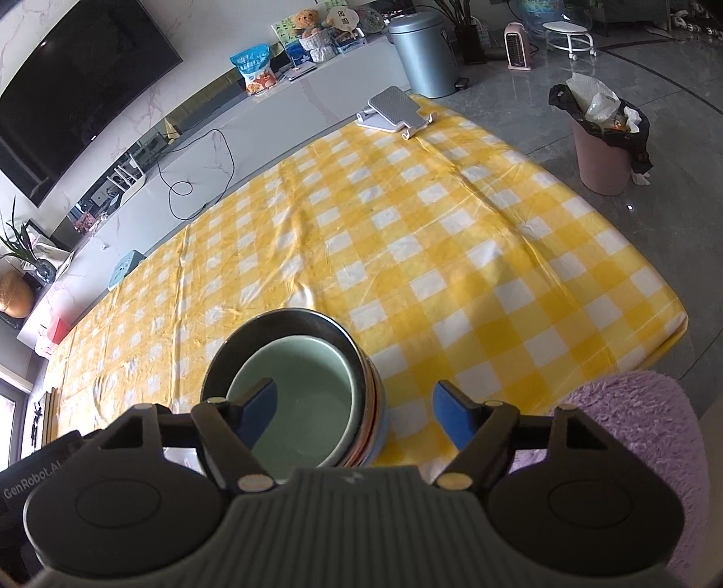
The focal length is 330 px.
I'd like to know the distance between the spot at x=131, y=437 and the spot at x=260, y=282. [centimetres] 34.9
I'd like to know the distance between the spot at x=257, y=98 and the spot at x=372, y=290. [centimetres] 142.2
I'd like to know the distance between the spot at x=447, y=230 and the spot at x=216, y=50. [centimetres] 159.7
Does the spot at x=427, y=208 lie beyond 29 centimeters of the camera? yes
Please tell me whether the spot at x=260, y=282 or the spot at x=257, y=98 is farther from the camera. spot at x=257, y=98
